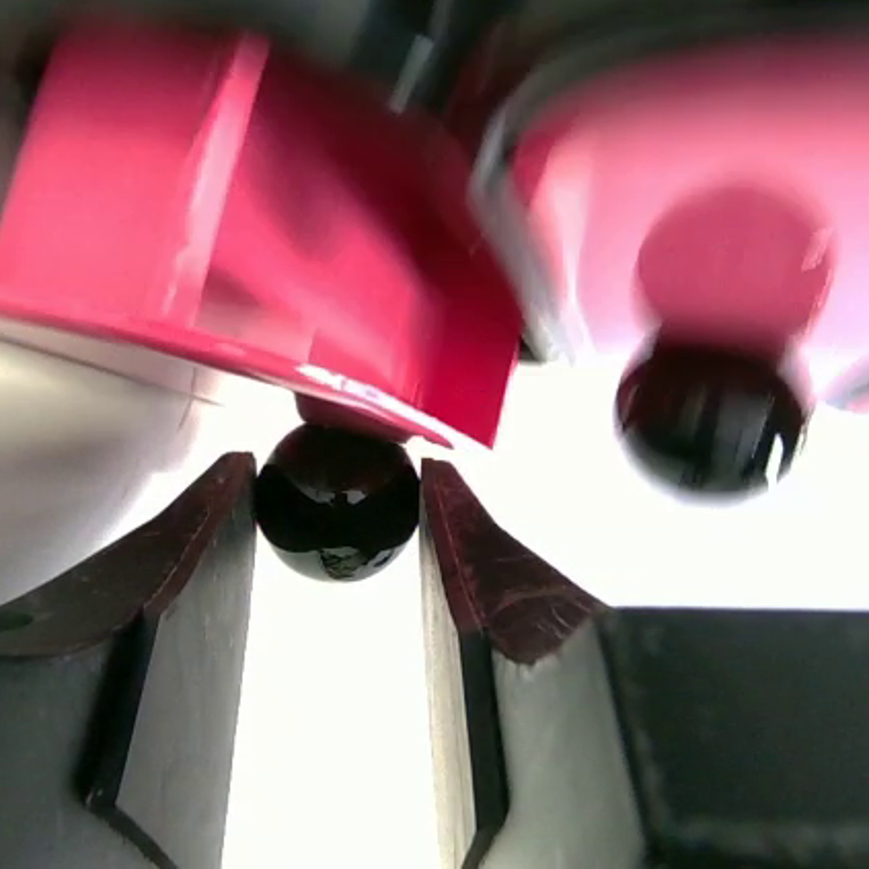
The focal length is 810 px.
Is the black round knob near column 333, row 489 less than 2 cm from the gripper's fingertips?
Yes.

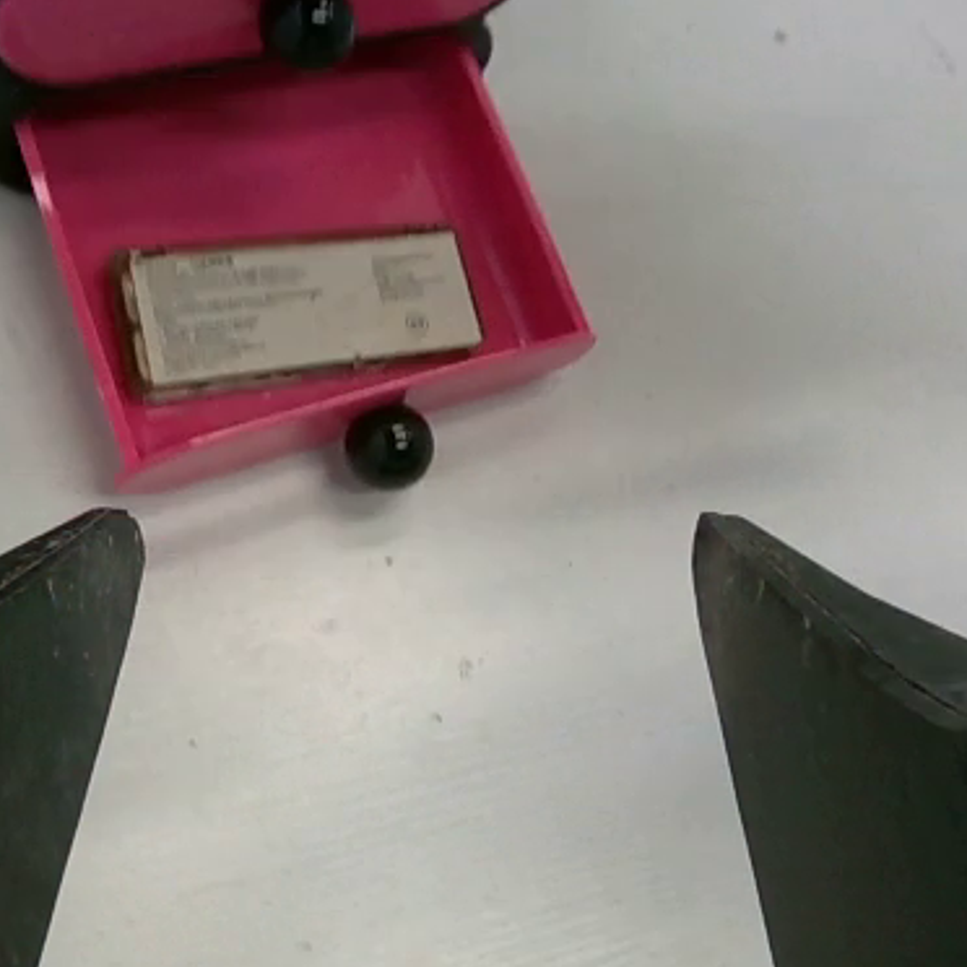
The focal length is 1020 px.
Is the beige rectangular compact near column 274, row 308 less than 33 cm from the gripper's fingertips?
Yes.

